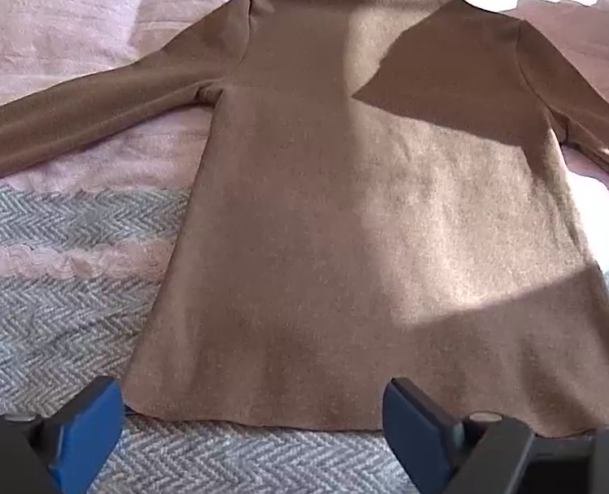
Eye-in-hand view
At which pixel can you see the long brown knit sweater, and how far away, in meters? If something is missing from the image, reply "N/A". column 387, row 227, 0.477 meters
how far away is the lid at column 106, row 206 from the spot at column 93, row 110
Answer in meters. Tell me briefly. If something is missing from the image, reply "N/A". N/A
